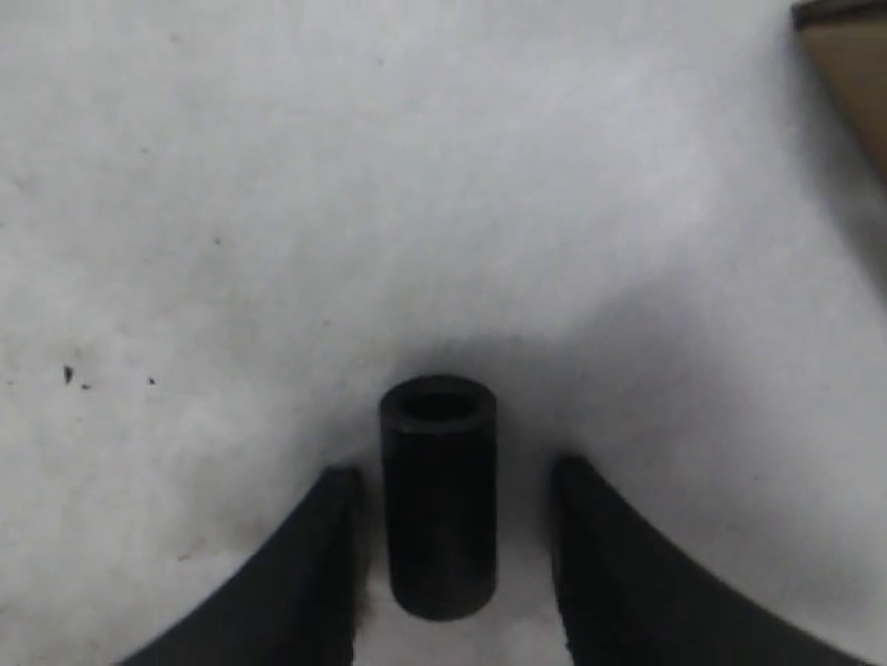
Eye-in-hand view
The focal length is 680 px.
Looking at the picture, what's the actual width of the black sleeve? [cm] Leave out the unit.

1.7

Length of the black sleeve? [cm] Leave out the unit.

3.8

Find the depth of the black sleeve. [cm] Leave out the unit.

9.7

